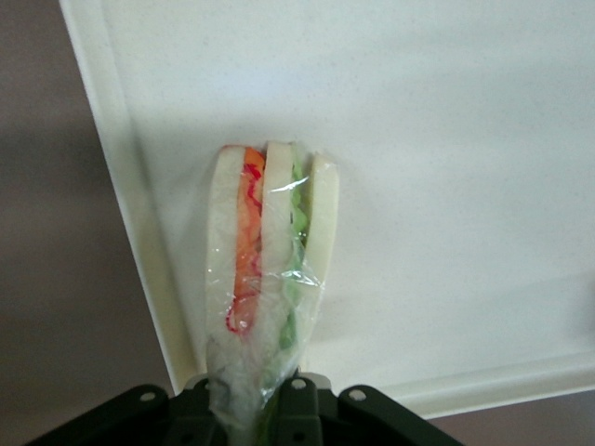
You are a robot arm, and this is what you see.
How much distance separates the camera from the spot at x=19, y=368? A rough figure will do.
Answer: ~195 mm
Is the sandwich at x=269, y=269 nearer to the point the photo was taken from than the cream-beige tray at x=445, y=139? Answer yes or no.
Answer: yes
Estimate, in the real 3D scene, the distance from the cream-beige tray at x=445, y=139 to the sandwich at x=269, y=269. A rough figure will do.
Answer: ~114 mm
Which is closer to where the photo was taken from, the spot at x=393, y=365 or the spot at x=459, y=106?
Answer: the spot at x=459, y=106
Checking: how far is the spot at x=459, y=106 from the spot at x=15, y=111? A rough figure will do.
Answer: ~204 mm
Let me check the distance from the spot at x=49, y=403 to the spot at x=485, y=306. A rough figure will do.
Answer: ~259 mm
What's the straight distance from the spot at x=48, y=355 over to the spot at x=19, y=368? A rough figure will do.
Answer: ~17 mm
